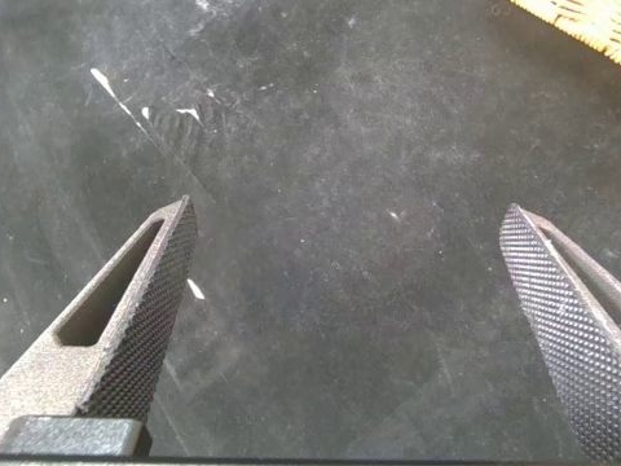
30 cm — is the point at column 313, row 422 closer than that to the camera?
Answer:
Yes
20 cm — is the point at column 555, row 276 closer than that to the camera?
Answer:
Yes
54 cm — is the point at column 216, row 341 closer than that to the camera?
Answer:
Yes
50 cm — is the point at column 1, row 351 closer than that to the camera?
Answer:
Yes
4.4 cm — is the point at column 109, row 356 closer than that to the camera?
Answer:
No
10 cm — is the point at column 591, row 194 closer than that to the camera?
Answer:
No
